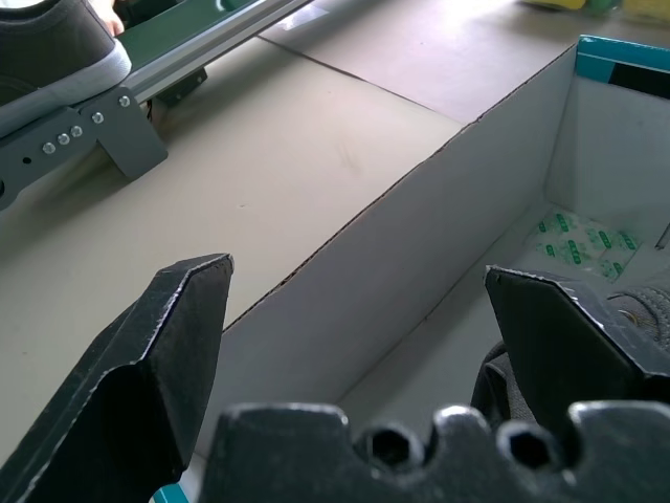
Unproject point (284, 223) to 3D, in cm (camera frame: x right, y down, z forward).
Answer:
(-3.0, -1.9, 27.6)

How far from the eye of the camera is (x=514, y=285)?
9.0 cm

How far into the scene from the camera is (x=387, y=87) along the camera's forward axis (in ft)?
1.190

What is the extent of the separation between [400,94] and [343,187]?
0.120 meters

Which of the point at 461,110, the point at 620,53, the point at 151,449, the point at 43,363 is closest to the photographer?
the point at 151,449

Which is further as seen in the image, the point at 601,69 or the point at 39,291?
the point at 39,291

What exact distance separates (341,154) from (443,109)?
0.298 feet

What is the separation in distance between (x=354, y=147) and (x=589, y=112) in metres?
0.154

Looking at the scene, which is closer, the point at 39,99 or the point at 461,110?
the point at 39,99

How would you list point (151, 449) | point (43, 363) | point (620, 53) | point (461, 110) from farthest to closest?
point (461, 110) → point (43, 363) → point (620, 53) → point (151, 449)

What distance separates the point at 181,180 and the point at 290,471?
1.052 feet

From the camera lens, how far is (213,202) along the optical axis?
0.306 m

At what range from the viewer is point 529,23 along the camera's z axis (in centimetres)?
38.9

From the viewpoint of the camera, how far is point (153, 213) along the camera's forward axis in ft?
1.019

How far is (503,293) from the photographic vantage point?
0.097 meters

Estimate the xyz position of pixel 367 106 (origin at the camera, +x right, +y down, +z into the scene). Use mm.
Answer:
(33, -124, 350)

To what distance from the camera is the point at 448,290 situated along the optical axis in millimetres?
252

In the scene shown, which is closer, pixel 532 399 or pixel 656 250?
pixel 532 399

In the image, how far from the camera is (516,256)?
0.865 feet

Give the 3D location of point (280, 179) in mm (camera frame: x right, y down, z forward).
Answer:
(-36, -54, 308)

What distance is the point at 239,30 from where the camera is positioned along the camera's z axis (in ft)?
1.183

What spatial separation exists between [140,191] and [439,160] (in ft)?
0.826
